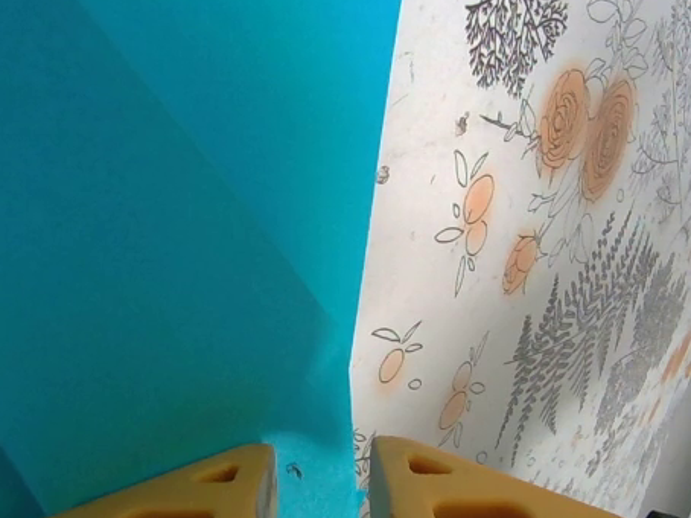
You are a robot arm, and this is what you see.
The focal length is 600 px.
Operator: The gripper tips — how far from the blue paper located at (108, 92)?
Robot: 64 millimeters.
